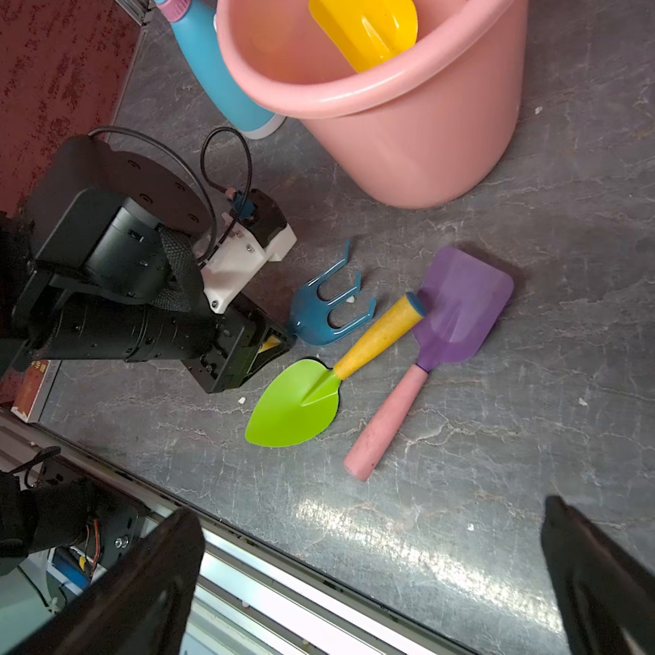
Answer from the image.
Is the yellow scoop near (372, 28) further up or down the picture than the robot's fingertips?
Up
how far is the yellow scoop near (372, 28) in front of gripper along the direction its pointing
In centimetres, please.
About 32.9 cm
